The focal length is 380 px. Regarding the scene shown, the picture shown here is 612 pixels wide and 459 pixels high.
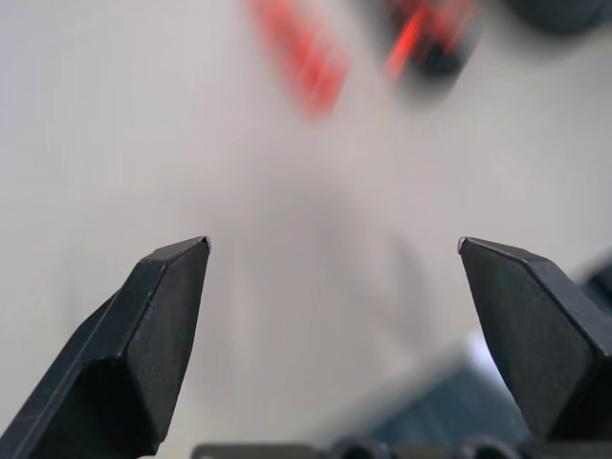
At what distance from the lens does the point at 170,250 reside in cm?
8.6

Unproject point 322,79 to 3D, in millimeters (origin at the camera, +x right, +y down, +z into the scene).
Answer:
(8, -69, 172)

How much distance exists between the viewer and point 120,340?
0.197 feet

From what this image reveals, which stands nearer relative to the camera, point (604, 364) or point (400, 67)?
point (604, 364)

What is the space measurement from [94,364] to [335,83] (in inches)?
6.39

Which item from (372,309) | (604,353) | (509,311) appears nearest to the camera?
(604,353)

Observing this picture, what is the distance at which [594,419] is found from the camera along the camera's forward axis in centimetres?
6.1

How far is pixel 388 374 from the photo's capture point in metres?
0.15

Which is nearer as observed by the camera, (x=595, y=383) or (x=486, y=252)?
(x=595, y=383)

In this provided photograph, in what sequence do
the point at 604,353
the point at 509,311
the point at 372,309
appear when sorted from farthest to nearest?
the point at 372,309 > the point at 509,311 > the point at 604,353

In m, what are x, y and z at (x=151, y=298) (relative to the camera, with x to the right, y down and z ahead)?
(-0.028, 0.012, 0.067)

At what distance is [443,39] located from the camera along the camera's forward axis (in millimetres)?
176

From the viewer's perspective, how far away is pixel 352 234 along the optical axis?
0.17m

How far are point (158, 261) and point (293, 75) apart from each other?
0.14 metres

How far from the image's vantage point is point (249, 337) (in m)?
0.15

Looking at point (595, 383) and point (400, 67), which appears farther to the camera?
point (400, 67)

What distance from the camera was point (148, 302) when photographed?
66 mm

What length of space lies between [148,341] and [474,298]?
3.06 inches

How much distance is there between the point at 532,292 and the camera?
0.07m

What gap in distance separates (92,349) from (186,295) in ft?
0.09

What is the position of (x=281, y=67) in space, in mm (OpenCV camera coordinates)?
(-12, -81, 186)

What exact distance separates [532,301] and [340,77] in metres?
0.15

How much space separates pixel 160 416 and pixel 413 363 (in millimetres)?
114
